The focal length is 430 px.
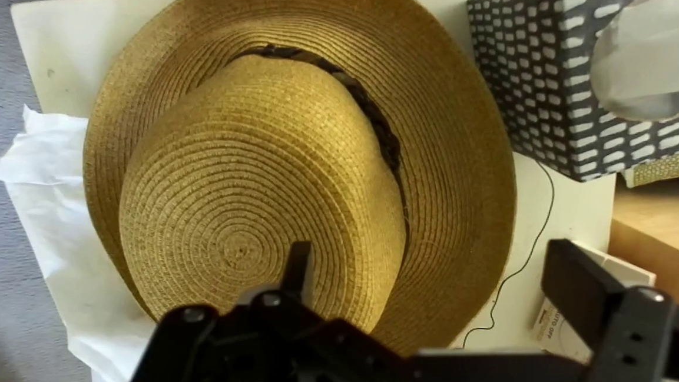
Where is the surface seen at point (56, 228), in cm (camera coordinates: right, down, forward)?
(-22.0, 2.9, 34.2)

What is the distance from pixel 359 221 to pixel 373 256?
25 mm

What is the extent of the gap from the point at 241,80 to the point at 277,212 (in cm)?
7.2

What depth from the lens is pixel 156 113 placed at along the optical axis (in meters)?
0.32

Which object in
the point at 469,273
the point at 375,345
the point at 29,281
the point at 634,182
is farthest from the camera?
the point at 29,281

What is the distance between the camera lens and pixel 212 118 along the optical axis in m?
0.21

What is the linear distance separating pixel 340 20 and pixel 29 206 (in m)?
0.27

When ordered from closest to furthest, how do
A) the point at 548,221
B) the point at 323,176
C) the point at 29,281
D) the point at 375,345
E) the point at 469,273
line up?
the point at 375,345 < the point at 323,176 < the point at 469,273 < the point at 548,221 < the point at 29,281

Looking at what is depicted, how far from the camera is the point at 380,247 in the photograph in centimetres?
23.6

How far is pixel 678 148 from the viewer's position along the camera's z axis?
23.4cm

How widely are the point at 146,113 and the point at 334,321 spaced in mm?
275

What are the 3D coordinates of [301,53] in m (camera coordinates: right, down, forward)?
(-0.024, -0.085, 0.270)

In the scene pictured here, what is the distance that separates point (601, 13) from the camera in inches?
8.24

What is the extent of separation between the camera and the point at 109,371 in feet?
1.13

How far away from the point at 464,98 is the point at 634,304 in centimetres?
21.0

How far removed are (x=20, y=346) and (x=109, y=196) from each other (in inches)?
43.94

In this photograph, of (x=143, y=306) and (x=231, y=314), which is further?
(x=143, y=306)

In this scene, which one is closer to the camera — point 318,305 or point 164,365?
point 164,365

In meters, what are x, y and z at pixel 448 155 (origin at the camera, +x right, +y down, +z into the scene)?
(0.076, -0.025, 0.301)

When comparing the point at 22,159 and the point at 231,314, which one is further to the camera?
the point at 22,159

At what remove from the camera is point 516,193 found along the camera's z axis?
0.28m

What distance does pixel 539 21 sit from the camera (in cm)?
23.2

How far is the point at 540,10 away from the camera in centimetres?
22.7
